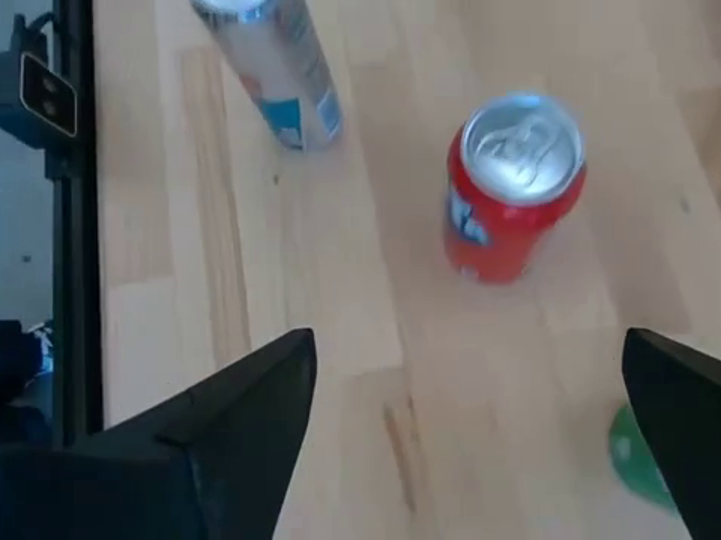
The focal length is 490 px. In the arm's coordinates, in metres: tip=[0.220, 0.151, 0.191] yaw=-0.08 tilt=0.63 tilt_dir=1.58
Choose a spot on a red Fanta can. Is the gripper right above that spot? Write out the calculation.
Red Fanta can: at (515, 156)
Going straight down, the gripper lands at: (472, 383)
Offset right in the image ≈ 0.019 m
Offset up in the image ≈ 0.089 m
Image right, in the arm's axes = (cos(yaw), sin(yaw)) = (cos(-0.08), sin(-0.08)) = (0.997, -0.080)
Image up, in the arm's axes = (-sin(yaw), cos(yaw)) = (0.080, 0.997)
Move = offset right × image right + offset up × image up = 0.019 × (0.997, -0.080) + 0.089 × (0.080, 0.997) = (0.026, 0.087) m
Target = tip + move = (0.220, 0.151) + (0.026, 0.087) = (0.246, 0.238) m
Length of the move = √(0.026² + 0.087²) = 0.091 m
Lined up (within 0.02 m)? 0.091 ≥ 0.02, so no
